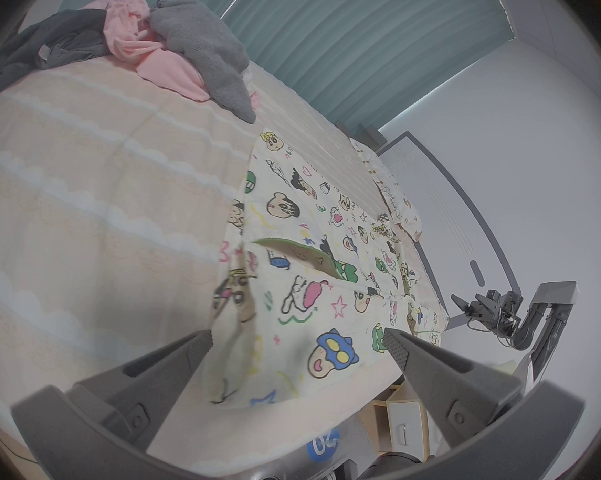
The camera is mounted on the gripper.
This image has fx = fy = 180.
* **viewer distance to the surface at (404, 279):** 43.8 cm
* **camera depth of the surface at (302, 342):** 12.2 cm
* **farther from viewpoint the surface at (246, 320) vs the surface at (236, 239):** The surface at (236, 239)
